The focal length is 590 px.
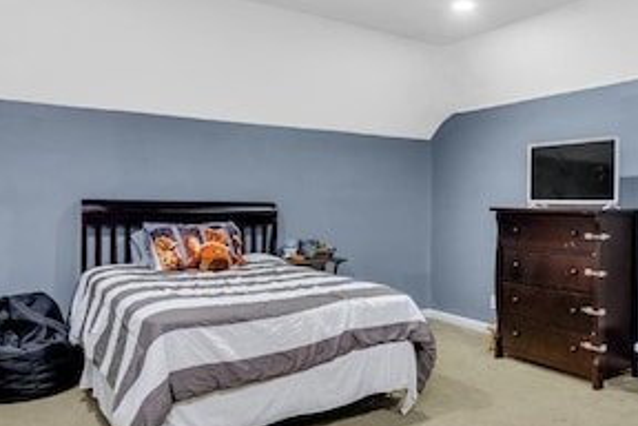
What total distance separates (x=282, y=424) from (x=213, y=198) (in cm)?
244

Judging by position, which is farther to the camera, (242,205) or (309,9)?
(242,205)

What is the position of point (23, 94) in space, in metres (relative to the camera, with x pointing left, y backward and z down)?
(2.04, -4.57, -0.85)

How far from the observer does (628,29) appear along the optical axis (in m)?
3.86

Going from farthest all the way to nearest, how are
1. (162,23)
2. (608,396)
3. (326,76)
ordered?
(326,76) > (162,23) > (608,396)

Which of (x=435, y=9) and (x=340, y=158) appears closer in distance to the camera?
(x=435, y=9)

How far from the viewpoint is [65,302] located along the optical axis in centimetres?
476

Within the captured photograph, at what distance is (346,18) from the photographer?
4741mm

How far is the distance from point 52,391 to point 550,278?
11.2 feet

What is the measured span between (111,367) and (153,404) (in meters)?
0.55

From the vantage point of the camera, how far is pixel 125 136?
195 inches

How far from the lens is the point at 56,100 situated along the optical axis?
15.4ft

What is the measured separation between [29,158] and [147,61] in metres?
1.09

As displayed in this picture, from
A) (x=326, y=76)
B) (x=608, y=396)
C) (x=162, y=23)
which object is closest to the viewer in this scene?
(x=608, y=396)

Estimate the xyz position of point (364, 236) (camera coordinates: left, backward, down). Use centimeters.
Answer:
(-50, -601, 23)

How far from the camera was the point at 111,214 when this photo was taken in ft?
16.0

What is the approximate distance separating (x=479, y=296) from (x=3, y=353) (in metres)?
3.88

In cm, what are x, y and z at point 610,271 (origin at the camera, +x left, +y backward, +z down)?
(-206, -392, 41)

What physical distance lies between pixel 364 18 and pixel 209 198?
78.9 inches

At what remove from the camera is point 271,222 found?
5.50 metres

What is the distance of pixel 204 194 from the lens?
17.3 feet

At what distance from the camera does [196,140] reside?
5.22m

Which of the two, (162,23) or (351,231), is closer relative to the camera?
(162,23)
